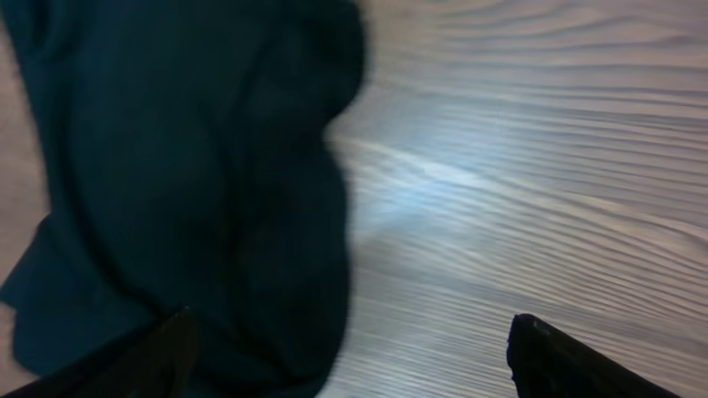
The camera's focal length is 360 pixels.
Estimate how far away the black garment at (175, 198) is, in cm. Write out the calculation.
Real size ≈ 18.3 cm
Edges: (50, 198), (345, 198)
Size in the image = 345 - 50 = 295 px
Depth = focal length · real size / size in the image = 360 · 18.3 / 295 = 22.3 cm
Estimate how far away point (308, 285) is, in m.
0.226
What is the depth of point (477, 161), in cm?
23.0
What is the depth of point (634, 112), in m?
0.232
